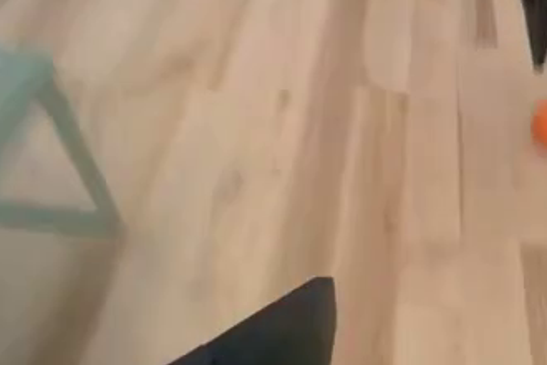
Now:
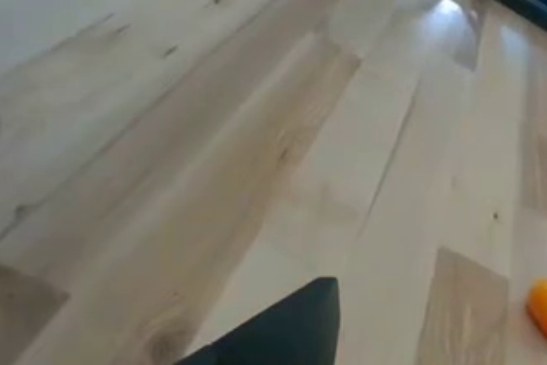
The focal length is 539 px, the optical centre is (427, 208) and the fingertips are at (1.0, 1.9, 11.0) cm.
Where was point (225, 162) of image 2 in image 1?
[354, 254]
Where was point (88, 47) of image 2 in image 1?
[229, 197]
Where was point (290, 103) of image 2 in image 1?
[374, 178]
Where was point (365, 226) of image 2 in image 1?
[463, 256]
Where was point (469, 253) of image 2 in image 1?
[543, 238]
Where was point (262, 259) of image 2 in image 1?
[409, 317]
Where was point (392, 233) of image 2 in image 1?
[483, 252]
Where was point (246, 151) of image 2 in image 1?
[363, 237]
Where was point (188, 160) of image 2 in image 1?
[332, 265]
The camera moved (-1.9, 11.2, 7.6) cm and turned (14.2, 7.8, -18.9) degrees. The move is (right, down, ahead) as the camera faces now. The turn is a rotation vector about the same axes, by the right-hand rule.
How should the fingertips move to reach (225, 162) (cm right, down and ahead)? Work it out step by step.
Match in image 1: (354, 254)
Lens distortion: small
With the camera's turn undone = (354, 254) rotated by (-14.2, -7.8, 18.9) degrees = (238, 354)
Parallax in y = 354 − 162 = 192 px
Pixels from centre = 354 − 208 = 146 px
Depth = (focal length × move down − pixels from centre × move ahead) ÷ parallax = (539 × 11.2 − 146 × 7.6) ÷ 192 = (6036.8 − 1109.6) ÷ 192 = 4927.2 ÷ 192 = 25.7 cm
Right of the camera = (x − centre x) × depth ÷ focal length = (225 − 427) × 25.7 ÷ 539 = -9.6 cm
Down from the camera = (y − centre y) × depth ÷ focal length = (162 − 208) × 25.7 ÷ 539 = -2.2 cm
From the fingertips = (right, down, depth) − fingertips = (-9.6, -2.2, 25.7) − (1.0, 1.9, 11.0) = (-10.6, -4.1, 14.7) cm
Between the fingers? no
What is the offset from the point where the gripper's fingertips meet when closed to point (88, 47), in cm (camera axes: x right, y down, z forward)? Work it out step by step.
Match in image 1: (229, 197)
Lens distortion: small
With the camera's turn undone = (229, 197) rotated by (-14.2, -7.8, 18.9) degrees = (132, 252)
Parallax in y = 252 − 47 = 205 px
Pixels from centre = 252 − 208 = 44 px
Depth = (focal length × move down − pixels from centre × move ahead) ÷ parallax = (539 × 11.2 − 44 × 7.6) ÷ 205 = (6036.8 − 334.4) ÷ 205 = 5702.4 ÷ 205 = 27.8 cm
Right of the camera ≈ -17.7 cm
Down from the camera ≈ -8.4 cm
From the fingertips = (right, down, depth) − fingertips = (-17.7, -8.4, 27.8) − (1.0, 1.9, 11.0) = (-18.7, -10.3, 16.8) cm
Between the fingers? no
